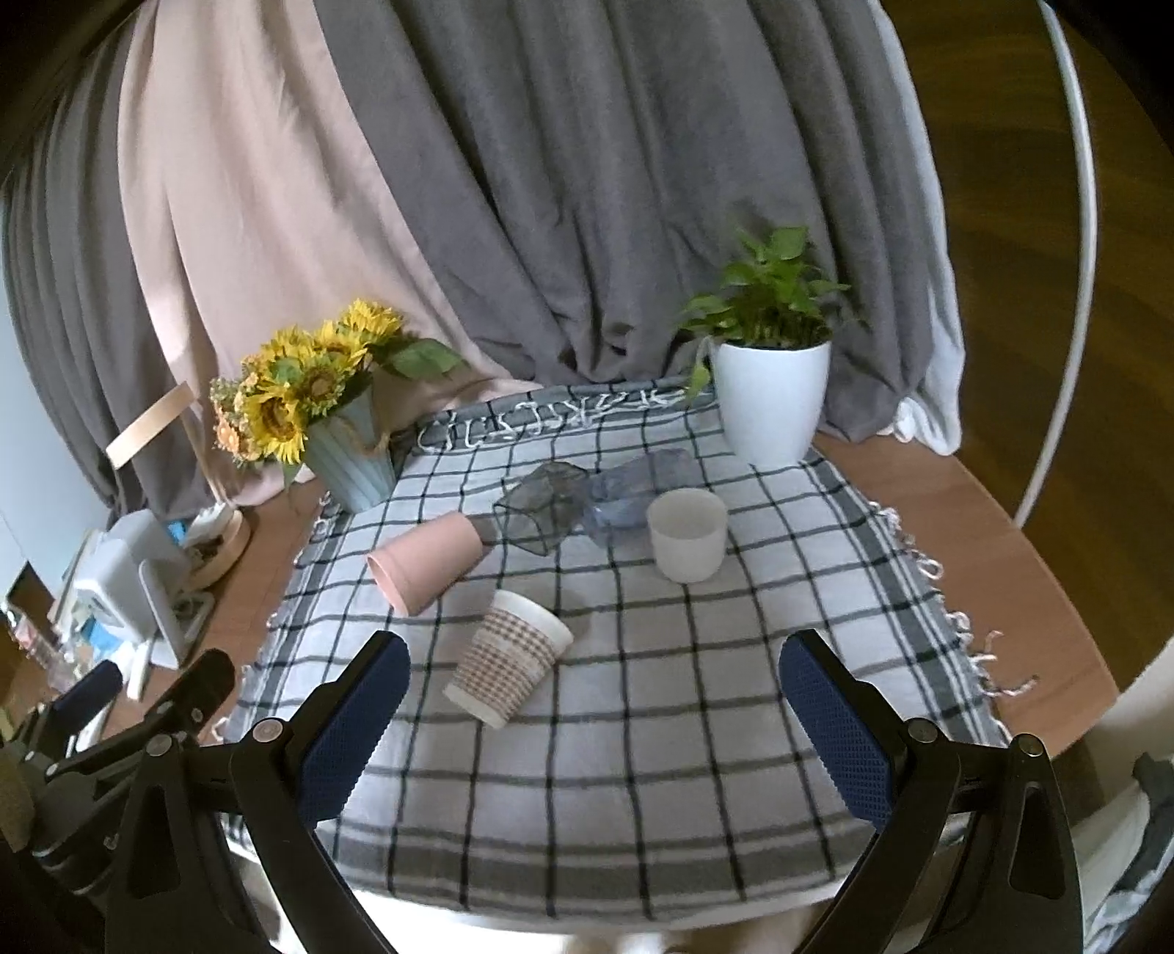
**Question:** How far should the jaws open to grab the white cup near (687,521), in centimeters?
**Answer:** 6.3 cm.

**Question:** Which is farther from the spot the photo was taken from, the grey-and-white checked cloth near (658,783) or the pink cup near (413,568)?
**Answer:** The pink cup.

**Question:** What width must the gripper clear to close on the pink cup near (413,568), in centimeters?
**Answer:** 6.7 cm.

**Question:** i need the depth for the white cup near (687,521)
Answer in centimeters.
**Answer:** 37.4 cm.

**Question:** If you measured from the camera, would the patterned paper cup near (519,641) or the white potted plant near (768,349) be closer?
**Answer:** The patterned paper cup.

